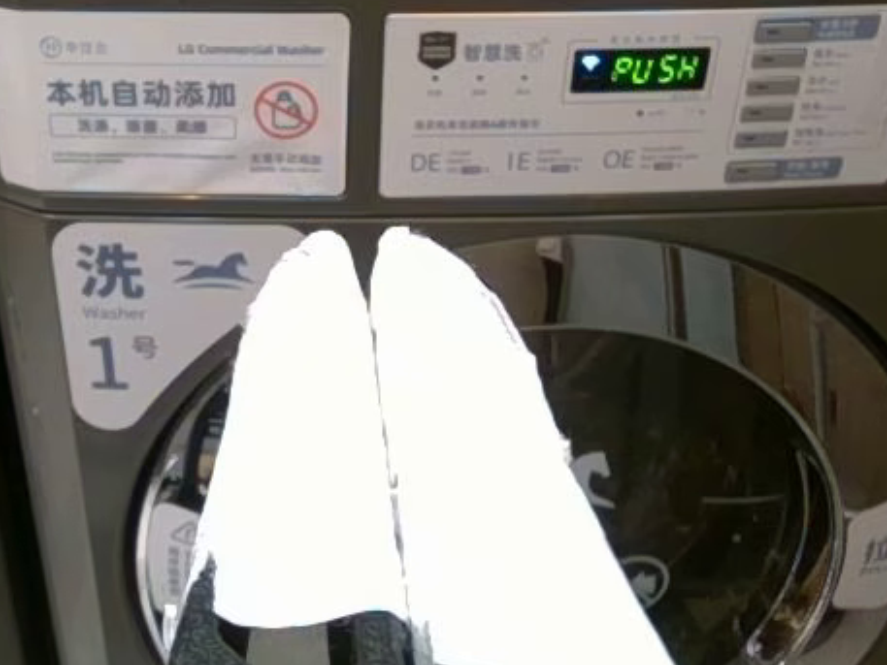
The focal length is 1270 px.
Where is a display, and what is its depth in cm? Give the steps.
Location: (614, 70)
Opposite edges: (571, 69), (709, 69)
Size in pixels = 709 − 571 = 138 px
True size ≈ 6.8 cm
Depth = focal length × true size ÷ size in pixels = 1270 × 6.8 ÷ 138 = 62.6 cm
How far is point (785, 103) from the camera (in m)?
0.633
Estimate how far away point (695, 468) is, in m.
0.794
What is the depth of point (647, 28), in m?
0.608
